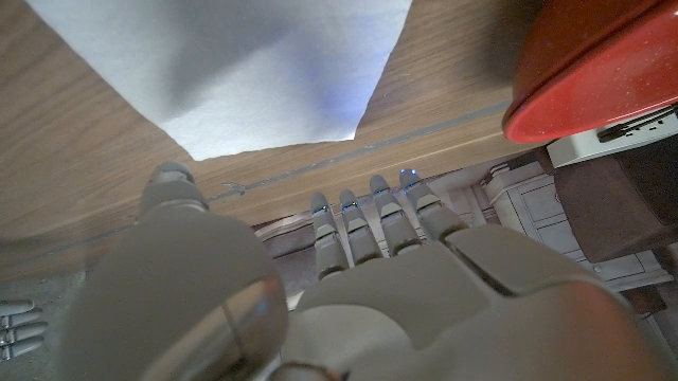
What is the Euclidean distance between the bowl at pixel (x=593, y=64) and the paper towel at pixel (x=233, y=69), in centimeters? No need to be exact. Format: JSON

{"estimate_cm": 16}

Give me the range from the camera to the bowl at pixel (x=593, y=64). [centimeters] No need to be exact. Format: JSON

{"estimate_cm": 9}

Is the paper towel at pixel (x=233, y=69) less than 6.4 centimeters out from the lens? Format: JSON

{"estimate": false}

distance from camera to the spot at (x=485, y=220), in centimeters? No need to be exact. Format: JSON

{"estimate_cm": 49}

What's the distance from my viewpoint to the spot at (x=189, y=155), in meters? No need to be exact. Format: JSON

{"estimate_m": 0.21}

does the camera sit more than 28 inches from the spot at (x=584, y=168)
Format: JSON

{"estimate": false}

